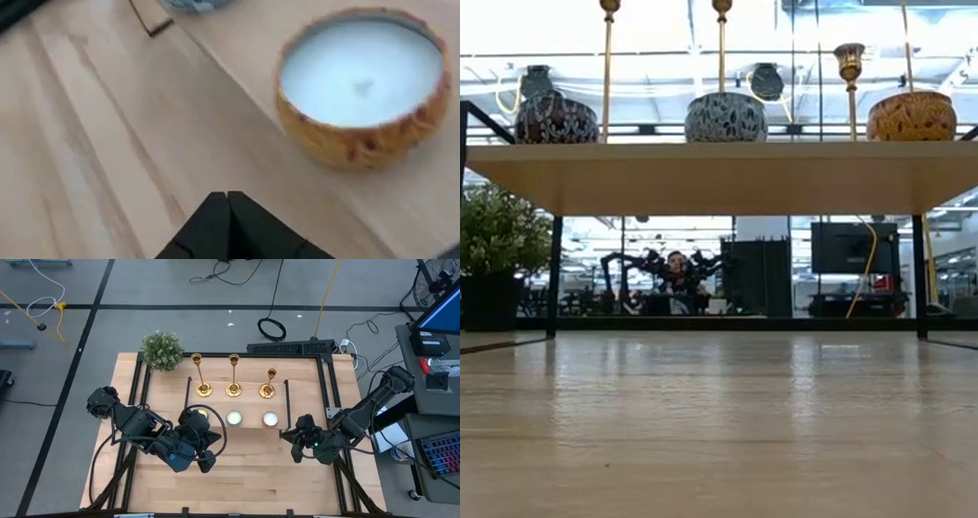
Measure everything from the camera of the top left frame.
Q: I want to know how far the orange-patterned candle seen at 363,83 is from the camera.
A) 69 mm
B) 147 mm
A: B
Q: From the camera, how far is point 334,131?
A) 62 mm
B) 131 mm
A: B
Q: Say the depth of point 152,66.
A) 967 mm
B) 217 mm
C) 2040 mm
D) 458 mm
A: D
